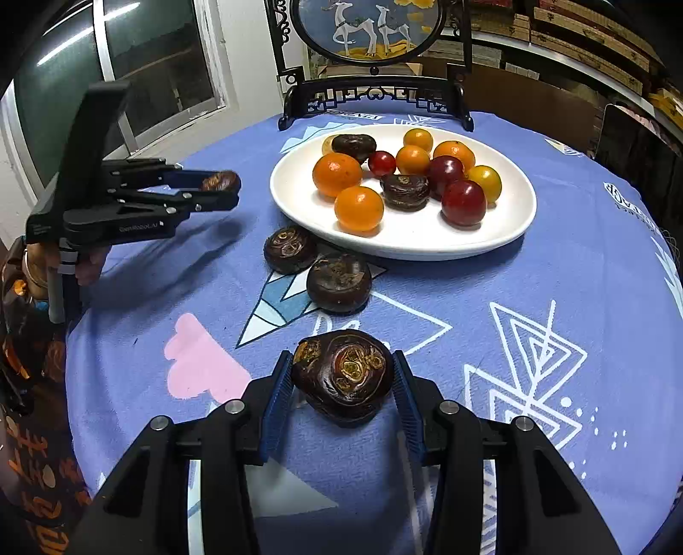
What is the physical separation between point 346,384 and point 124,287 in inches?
10.06

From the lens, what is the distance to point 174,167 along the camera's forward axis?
0.186 m

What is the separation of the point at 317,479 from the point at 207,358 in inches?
3.98

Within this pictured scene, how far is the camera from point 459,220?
0.189 m

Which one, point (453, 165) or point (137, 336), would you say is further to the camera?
point (453, 165)

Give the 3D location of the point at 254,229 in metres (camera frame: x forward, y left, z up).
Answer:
(0.234, 0.084, 0.058)

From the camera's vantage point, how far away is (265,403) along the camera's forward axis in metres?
0.079

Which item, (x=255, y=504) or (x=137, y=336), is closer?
(x=255, y=504)

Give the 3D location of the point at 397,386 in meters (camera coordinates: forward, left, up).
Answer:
(0.102, -0.022, -0.040)

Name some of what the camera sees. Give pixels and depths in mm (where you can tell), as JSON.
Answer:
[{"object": "blue patterned cloth", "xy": [555, 299], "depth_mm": 151}, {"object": "window", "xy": [150, 64]}, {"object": "black stand", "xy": [372, 90], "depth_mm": 432}, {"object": "plate", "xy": [491, 231], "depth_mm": 188}]

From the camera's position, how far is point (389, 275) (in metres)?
0.181

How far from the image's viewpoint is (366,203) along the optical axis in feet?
0.593

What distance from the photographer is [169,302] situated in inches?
7.29

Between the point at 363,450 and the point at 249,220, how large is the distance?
8.78 inches

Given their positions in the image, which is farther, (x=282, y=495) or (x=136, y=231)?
(x=136, y=231)

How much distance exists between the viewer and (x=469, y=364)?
0.439ft

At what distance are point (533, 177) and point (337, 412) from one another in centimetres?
37.5

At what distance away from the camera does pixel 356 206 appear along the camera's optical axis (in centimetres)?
18.1
